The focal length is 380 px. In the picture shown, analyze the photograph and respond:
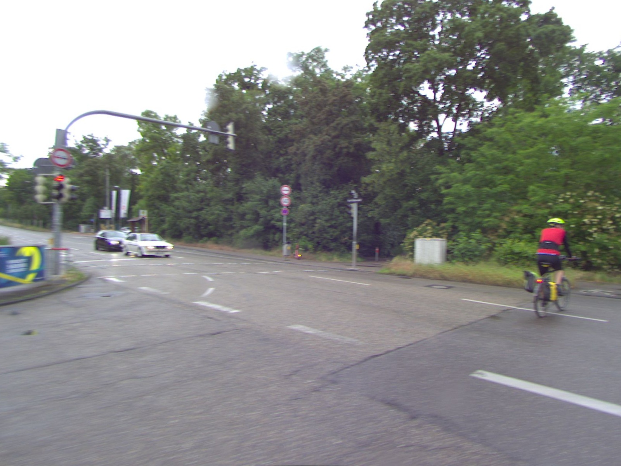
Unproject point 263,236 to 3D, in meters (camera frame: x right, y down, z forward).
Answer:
(-3.87, 0.25, 31.12)

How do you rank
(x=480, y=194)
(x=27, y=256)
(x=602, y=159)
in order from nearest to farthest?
(x=27, y=256) → (x=602, y=159) → (x=480, y=194)

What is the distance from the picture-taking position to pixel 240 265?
17.1m

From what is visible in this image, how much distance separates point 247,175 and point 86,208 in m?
49.7

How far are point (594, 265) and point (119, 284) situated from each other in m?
18.7

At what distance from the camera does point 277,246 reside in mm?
30470

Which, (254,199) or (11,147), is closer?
(254,199)

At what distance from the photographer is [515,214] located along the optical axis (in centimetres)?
1748

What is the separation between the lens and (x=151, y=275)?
13.1 meters

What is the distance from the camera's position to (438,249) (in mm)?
15120

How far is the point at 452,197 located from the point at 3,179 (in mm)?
39363

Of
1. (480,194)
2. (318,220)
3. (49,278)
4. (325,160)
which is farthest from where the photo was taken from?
(325,160)

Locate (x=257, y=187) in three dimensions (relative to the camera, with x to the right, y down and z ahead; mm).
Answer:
(-4365, -3549, 31323)

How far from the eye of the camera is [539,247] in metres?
7.29

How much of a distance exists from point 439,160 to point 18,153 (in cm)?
3586

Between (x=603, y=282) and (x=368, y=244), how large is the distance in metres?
21.3

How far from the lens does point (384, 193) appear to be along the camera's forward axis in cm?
2392

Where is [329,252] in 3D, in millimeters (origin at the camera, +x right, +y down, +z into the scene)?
(1319, 1292, 26457)

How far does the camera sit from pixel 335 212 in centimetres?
2710

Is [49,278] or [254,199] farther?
[254,199]

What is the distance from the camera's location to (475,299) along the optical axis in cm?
888

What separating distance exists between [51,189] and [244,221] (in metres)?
65.3

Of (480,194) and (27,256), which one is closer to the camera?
(27,256)
